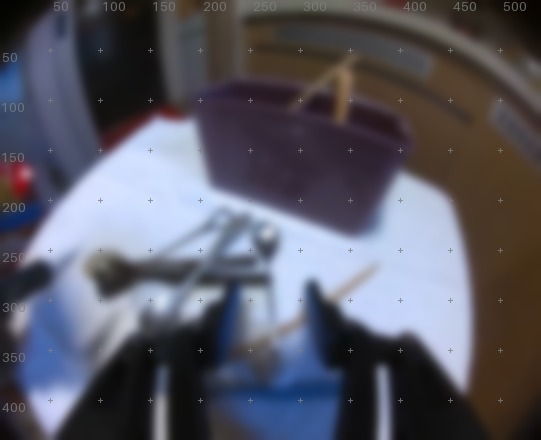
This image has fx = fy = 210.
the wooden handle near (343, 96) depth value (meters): 0.153
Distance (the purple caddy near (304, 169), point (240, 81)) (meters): 0.133
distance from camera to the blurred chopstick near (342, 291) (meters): 0.157
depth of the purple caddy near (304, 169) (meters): 0.156
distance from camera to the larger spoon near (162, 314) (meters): 0.129
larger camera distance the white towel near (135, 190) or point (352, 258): white towel near (135, 190)
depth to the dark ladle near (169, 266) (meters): 0.158
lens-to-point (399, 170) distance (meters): 0.128
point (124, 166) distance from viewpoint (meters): 0.255
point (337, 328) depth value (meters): 0.074
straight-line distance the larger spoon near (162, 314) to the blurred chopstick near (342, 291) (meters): 0.141
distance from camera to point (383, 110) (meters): 0.152
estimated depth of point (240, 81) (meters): 0.184
